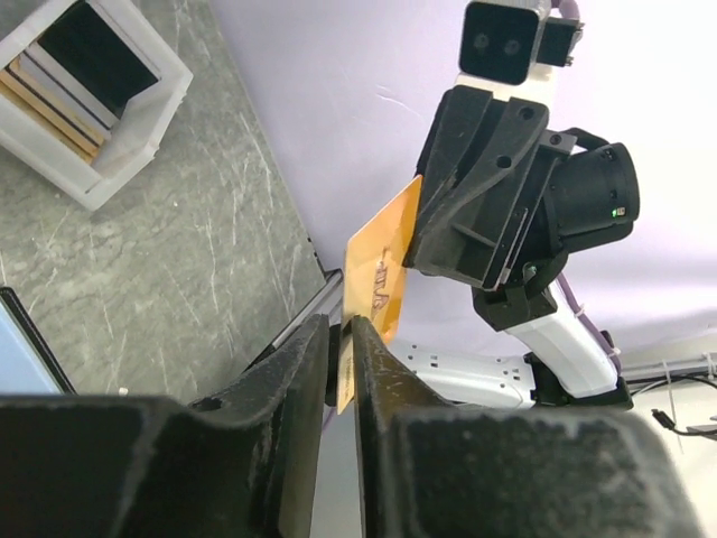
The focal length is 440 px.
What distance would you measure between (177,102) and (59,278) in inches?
7.78

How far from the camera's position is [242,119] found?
26.39 inches

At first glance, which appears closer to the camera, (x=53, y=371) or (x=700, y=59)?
(x=53, y=371)

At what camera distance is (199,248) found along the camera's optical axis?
0.517 meters

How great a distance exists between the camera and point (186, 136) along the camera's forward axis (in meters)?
0.545

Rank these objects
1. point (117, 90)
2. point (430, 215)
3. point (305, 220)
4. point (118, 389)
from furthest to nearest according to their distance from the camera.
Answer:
1. point (305, 220)
2. point (117, 90)
3. point (118, 389)
4. point (430, 215)

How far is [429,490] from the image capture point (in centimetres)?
3.0

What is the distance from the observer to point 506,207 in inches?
9.11

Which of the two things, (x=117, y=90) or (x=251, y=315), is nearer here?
(x=117, y=90)

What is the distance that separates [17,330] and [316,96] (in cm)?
55.5

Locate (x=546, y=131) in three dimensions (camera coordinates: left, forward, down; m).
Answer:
(-0.102, 0.236, -0.076)

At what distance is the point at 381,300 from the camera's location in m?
0.167

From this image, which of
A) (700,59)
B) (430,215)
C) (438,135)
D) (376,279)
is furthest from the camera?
(700,59)

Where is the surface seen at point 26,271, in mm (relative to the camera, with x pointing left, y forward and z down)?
(259, 339, 0)

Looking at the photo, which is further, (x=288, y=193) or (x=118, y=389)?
(x=288, y=193)

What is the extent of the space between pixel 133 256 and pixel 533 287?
37.3 centimetres

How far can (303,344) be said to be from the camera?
0.370 feet

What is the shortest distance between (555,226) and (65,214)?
40.0 centimetres

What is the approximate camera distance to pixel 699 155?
0.573 metres

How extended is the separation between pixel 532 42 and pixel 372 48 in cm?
49.3

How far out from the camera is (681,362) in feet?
2.113

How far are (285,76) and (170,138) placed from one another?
284mm

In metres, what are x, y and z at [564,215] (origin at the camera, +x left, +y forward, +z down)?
(-0.141, 0.298, -0.038)
